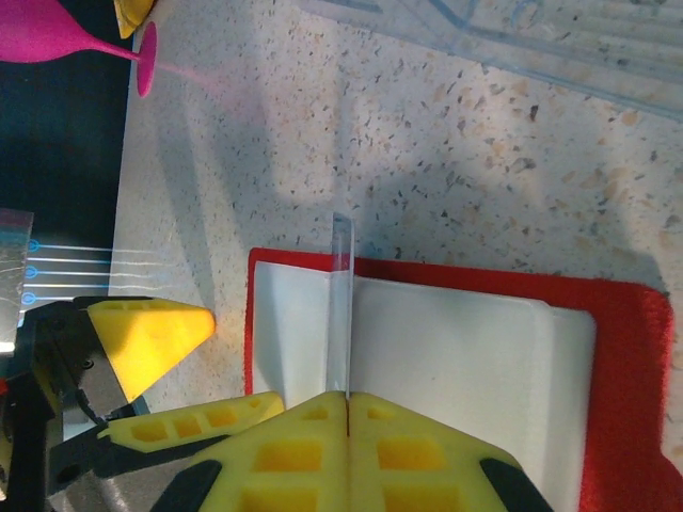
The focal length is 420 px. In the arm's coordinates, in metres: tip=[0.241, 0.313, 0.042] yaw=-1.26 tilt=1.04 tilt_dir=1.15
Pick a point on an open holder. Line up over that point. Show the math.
Open holder: pixel (619, 352)
Where the gripper would land: (423, 402)
Gap right in the picture ≈ 0.045 m
Gap up in the picture ≈ 0.014 m
Picture right, in the arm's axes = (cos(yaw), sin(yaw)) = (cos(-1.26), sin(-1.26)) = (0.306, -0.952)
Picture up, in the arm's axes = (-sin(yaw), cos(yaw)) = (0.952, 0.306)
Move = gap right × picture right + gap up × picture up = 0.045 × (0.306, -0.952) + 0.014 × (0.952, 0.306) = (0.027, -0.039) m
New position = tip + move = (0.241, 0.313) + (0.027, -0.039) = (0.268, 0.274) m
Distance to move = √(0.027² + (-0.039)²) = 0.047 m
Already lined up (within 0.02 m)? 0.047 ≥ 0.02, so no
